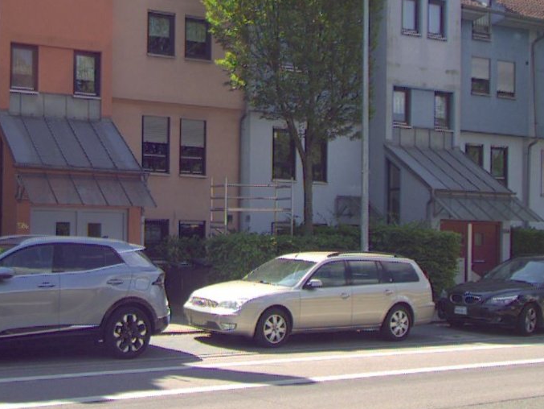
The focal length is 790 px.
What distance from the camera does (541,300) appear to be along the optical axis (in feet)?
56.1

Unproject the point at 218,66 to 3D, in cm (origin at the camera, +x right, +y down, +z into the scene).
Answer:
(-154, -370, 2226)

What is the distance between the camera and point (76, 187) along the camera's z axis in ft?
55.7

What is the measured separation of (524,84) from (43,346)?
2209cm

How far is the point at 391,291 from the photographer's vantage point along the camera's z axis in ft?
47.4

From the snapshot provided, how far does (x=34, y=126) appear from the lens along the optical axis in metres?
17.8

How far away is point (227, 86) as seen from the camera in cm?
2235

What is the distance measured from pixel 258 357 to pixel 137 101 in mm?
11740

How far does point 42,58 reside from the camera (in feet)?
61.3

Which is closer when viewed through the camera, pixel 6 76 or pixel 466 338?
pixel 466 338

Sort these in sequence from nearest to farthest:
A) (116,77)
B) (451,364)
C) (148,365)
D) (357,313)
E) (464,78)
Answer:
(148,365) → (451,364) → (357,313) → (116,77) → (464,78)

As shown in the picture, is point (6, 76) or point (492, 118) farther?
point (492, 118)

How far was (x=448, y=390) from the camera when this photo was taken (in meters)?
8.14

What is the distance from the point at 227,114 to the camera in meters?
22.7

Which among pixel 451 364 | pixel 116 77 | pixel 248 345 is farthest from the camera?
pixel 116 77

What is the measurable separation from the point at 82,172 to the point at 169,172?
4.62 metres

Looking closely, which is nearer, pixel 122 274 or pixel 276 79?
pixel 122 274

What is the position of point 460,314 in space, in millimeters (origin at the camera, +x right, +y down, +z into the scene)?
(3644, 2096, 16493)

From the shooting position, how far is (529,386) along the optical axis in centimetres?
865

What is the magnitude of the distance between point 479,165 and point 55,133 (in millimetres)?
13172

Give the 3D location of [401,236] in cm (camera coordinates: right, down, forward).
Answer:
(303, 74, 1994)

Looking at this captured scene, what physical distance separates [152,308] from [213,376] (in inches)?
99.1

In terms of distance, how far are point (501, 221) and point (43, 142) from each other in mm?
13645
